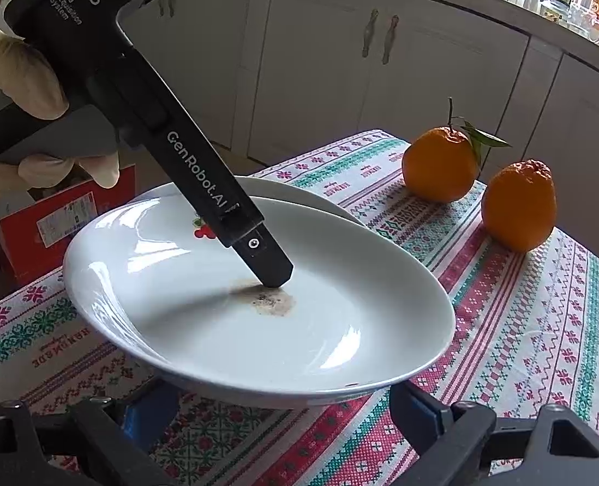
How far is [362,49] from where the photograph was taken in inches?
40.41

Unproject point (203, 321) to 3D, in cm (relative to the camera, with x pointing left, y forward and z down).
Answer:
(3.8, 15.8, 3.1)

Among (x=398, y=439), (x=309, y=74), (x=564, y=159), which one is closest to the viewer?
(x=398, y=439)

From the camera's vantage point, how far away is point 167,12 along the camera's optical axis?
4.305 ft

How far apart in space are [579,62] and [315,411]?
982 mm

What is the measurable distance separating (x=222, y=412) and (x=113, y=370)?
0.064 m

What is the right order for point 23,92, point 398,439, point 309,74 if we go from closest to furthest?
point 23,92
point 398,439
point 309,74

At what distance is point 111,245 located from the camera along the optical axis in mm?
164

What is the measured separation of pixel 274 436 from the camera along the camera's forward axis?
186 millimetres

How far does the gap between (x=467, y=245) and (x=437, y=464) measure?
336 mm

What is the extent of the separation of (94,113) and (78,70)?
1.06 inches

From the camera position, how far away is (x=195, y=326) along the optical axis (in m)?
0.155

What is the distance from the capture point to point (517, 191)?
34.7 cm

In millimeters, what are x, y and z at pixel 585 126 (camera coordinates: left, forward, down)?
(-689, 779, -301)

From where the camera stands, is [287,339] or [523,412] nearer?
[287,339]

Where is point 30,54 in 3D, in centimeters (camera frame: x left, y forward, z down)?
(10.5, 12.3, -7.9)

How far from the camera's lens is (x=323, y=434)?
0.192 m

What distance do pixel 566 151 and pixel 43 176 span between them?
3.450 ft

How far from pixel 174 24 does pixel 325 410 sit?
1528mm

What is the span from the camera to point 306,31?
108.2 centimetres

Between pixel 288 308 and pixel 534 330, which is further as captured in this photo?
pixel 534 330

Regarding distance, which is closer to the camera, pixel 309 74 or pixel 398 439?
pixel 398 439

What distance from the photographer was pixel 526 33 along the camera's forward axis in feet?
2.511
